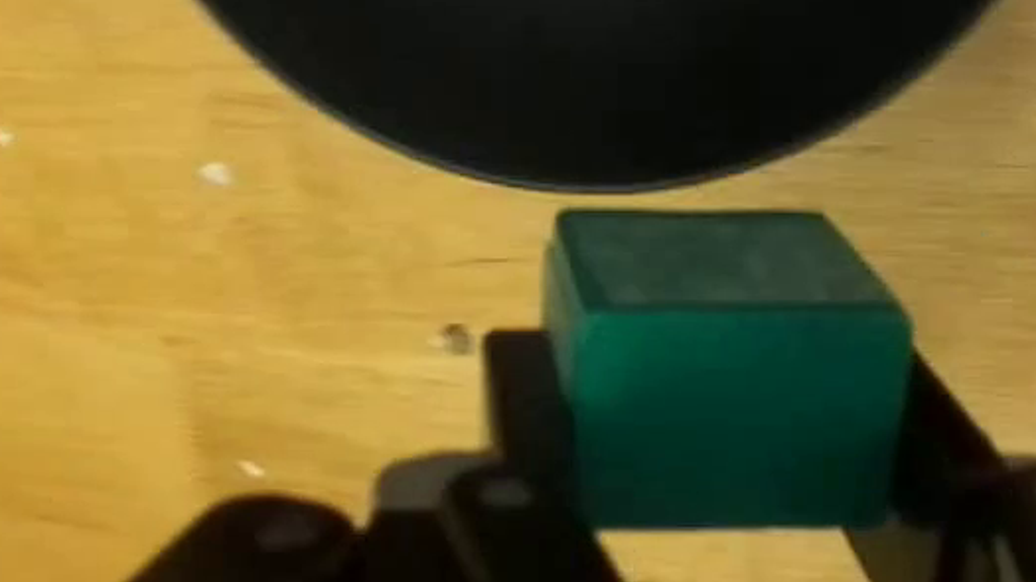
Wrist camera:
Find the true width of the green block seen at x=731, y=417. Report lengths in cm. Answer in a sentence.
The width across the green block seen at x=731, y=417 works out to 3.5 cm.

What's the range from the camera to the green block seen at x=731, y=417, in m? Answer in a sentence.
Measured from the camera, the green block seen at x=731, y=417 is 0.142 m away.

